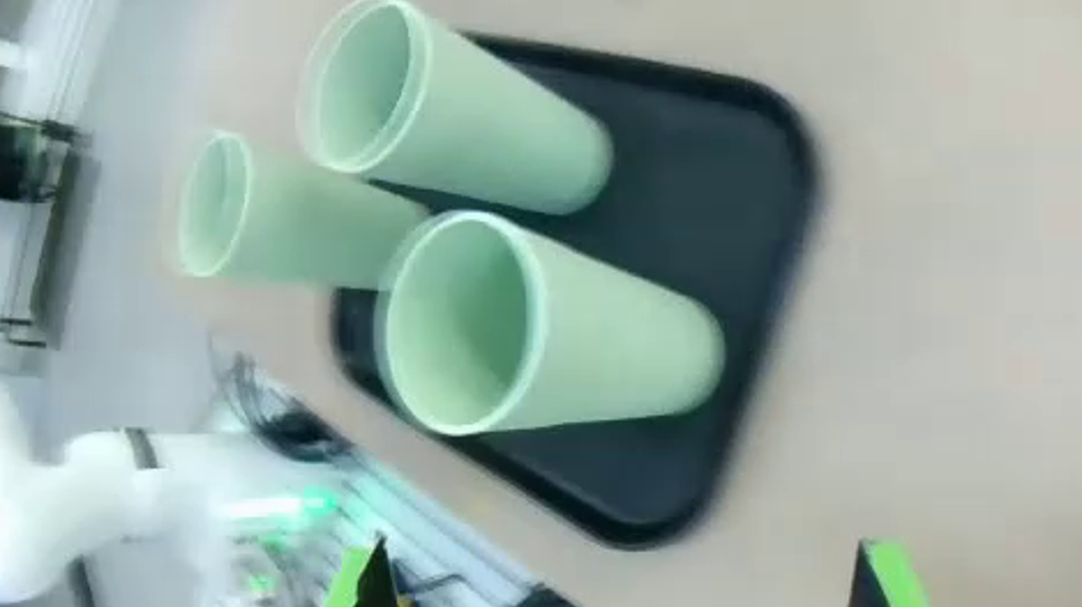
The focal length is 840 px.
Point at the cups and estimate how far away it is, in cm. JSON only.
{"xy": [543, 340], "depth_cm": 29.9}
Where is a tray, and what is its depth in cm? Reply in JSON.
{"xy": [750, 153], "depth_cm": 43.5}
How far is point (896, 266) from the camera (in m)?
0.386
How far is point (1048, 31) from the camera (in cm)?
34.8
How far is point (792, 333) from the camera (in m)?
0.415
